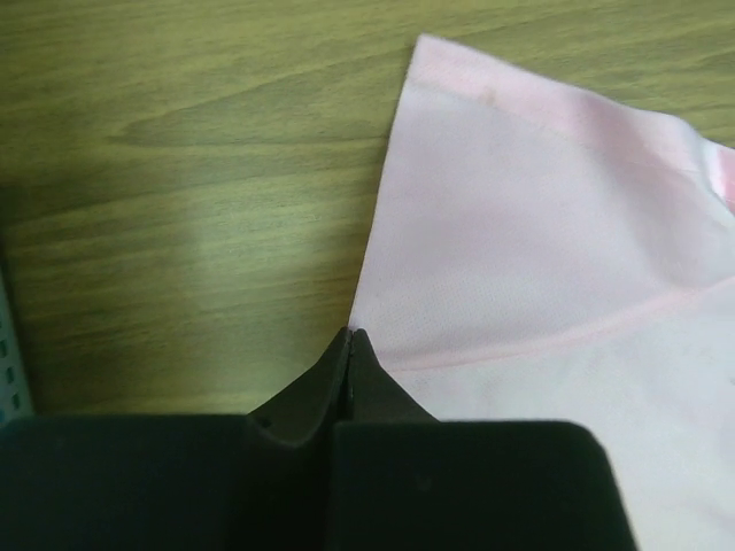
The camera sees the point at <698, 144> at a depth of 7.2 in.
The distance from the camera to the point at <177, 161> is 6.9 in.
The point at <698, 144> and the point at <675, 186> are 0.7 in apart.
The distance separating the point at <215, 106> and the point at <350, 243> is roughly 2.9 in.
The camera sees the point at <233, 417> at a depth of 1.4 in.
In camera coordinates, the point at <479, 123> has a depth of 7.0 in.
